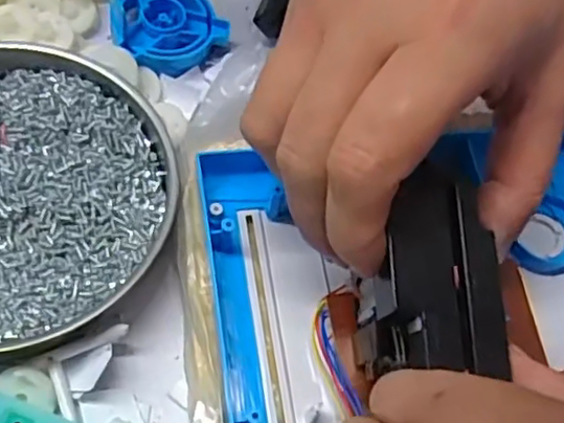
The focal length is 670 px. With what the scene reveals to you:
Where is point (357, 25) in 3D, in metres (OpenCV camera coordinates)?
(0.019, -0.048, 0.181)

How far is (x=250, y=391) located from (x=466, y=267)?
0.082 metres

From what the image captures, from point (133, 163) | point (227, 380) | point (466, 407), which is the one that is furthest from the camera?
point (133, 163)

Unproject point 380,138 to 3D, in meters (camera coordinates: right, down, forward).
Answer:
(0.024, -0.018, 0.170)

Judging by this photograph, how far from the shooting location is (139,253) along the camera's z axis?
0.862 feet

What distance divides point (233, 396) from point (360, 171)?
95 millimetres

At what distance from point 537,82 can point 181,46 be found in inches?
6.67

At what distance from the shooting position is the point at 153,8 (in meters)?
0.320

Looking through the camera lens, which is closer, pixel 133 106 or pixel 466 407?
pixel 466 407

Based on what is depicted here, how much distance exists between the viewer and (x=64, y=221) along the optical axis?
0.267m

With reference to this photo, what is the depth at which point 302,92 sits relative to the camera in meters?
0.191

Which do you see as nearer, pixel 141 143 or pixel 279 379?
pixel 279 379

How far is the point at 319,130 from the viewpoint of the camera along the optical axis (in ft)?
0.607

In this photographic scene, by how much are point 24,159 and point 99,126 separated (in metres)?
0.034

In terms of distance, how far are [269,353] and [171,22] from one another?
17.1 cm

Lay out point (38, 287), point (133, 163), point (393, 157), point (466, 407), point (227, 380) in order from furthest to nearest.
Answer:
point (133, 163), point (38, 287), point (227, 380), point (393, 157), point (466, 407)

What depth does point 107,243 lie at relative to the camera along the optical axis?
266 millimetres

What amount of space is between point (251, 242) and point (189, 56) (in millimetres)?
110

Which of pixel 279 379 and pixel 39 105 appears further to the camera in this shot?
pixel 39 105

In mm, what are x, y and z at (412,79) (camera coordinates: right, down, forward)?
(32, -32, 170)

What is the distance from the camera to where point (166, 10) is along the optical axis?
32.2cm

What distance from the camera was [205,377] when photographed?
0.225m

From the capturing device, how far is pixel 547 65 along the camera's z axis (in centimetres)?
20.1
